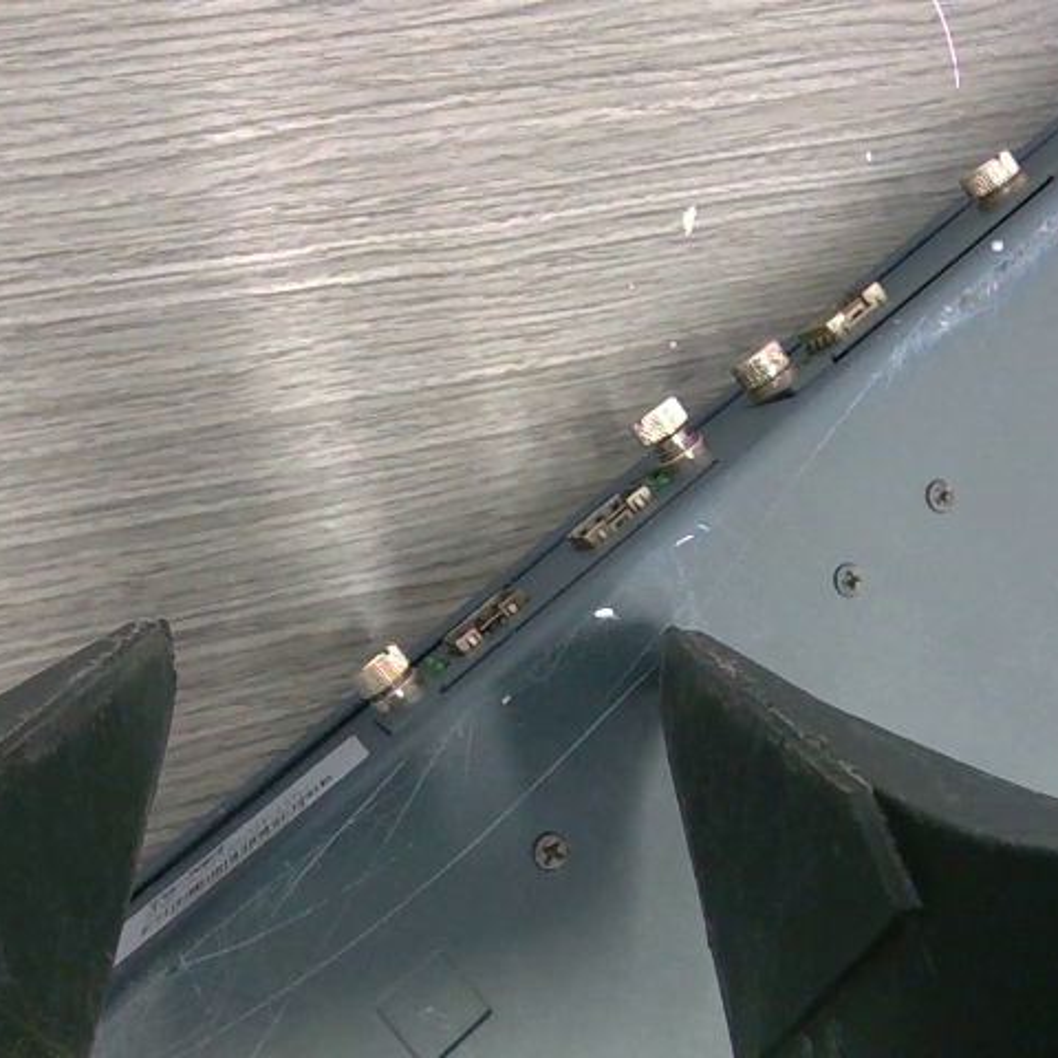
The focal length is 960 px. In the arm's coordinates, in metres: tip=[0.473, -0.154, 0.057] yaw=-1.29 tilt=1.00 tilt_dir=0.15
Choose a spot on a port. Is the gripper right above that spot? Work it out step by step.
Port: at (503, 607)
Going straight down, the gripper lands at: (377, 648)
Gap right in the picture ≈ 0.019 m
Gap up in the picture ≈ 0.007 m
Picture right, in the arm's axes = (cos(yaw), sin(yaw)) = (cos(-1.29), sin(-1.29)) = (0.277, -0.961)
Picture up, in the arm's axes = (-sin(yaw), cos(yaw)) = (0.961, 0.277)
Move = gap right × picture right + gap up × picture up = 0.019 × (0.277, -0.961) + 0.007 × (0.961, 0.277) = (0.012, -0.016) m
New position = tip + move = (0.473, -0.154) + (0.012, -0.016) = (0.485, -0.170) m
Distance to move = √(0.012² + (-0.016)²) = 0.02000 m
Lined up (within 0.02 m)? 0.02000 ≥ 0.02, so no
